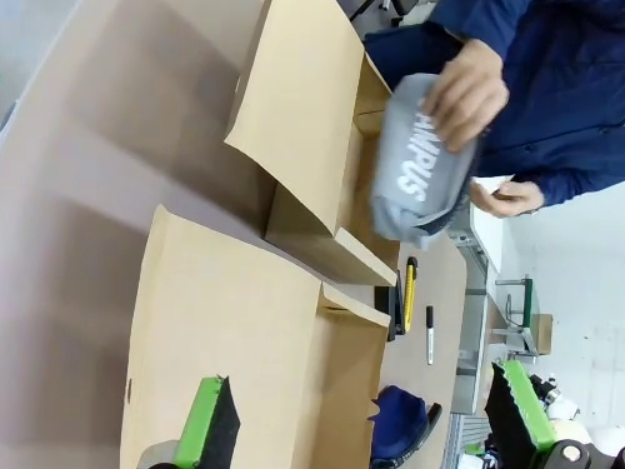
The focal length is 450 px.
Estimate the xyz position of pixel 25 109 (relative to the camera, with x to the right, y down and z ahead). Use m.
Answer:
(-0.200, -0.090, 0.264)

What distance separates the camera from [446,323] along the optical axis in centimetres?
107.3

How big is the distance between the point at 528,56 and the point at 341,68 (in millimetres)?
421

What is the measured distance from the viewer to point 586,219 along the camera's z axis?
10.091 feet

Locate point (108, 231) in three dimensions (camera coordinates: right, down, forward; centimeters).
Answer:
(-15.8, -0.4, 32.6)

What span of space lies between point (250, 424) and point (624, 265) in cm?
381.7

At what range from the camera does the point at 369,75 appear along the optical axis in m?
0.561

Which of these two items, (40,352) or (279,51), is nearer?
(40,352)

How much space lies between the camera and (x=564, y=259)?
3.404m

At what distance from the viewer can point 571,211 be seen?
3.073m

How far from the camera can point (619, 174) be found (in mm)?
740

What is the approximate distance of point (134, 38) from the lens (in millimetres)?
340

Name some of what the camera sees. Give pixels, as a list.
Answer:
- box [240,385]

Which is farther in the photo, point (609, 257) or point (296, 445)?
point (609, 257)

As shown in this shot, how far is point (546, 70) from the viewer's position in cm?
66.1

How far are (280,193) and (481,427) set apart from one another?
2284 mm

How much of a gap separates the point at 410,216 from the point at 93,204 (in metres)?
0.356

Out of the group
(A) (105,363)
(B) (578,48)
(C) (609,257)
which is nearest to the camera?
(A) (105,363)
